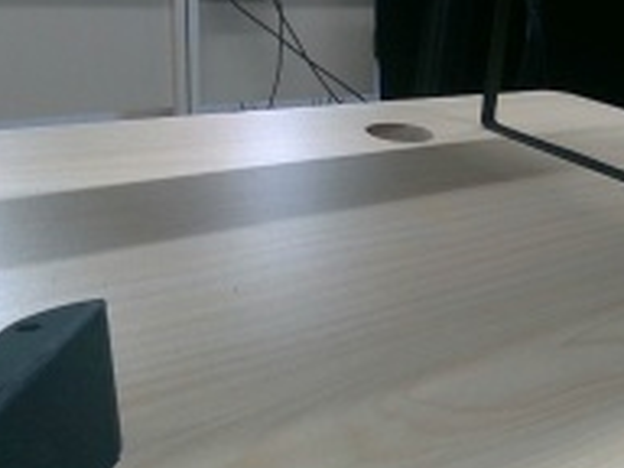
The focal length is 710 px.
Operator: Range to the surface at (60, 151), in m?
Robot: roughly 0.363 metres
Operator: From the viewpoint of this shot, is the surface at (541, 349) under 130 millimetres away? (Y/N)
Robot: N
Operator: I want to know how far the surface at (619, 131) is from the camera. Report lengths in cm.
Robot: roughly 49.0 centimetres
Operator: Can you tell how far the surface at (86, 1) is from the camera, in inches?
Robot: roughly 51.3 inches
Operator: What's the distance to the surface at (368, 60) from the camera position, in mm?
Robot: roughly 1669 millimetres
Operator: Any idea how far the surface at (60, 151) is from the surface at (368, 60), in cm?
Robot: roughly 138.0 centimetres
